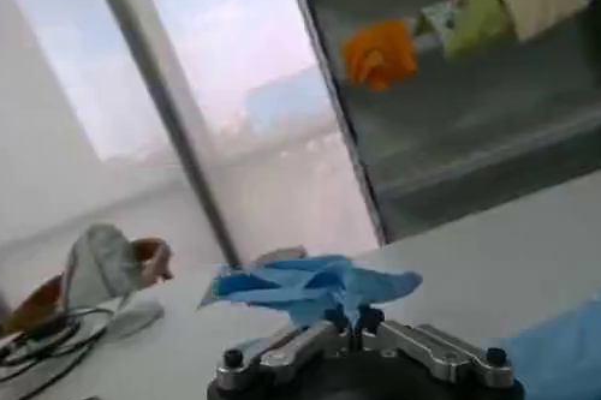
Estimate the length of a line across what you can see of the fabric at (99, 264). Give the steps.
Real span ≈ 25.8 cm
Endpoints: (67, 268), (136, 260)
Apparent span = sqrt((136 - 67)^2 + (268 - 260)^2) = 69 px
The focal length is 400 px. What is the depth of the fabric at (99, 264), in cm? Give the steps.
Distance from the camera = focal length * real span / apparent span = 400 * 25.8 / 69 = 149.6 cm
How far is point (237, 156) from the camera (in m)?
1.730
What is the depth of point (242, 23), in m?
1.561
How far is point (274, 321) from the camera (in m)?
0.548
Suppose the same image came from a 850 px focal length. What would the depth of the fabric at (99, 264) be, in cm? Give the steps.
Distance from the camera = focal length * real span / apparent span = 850 * 25.8 / 69 = 317.8 cm
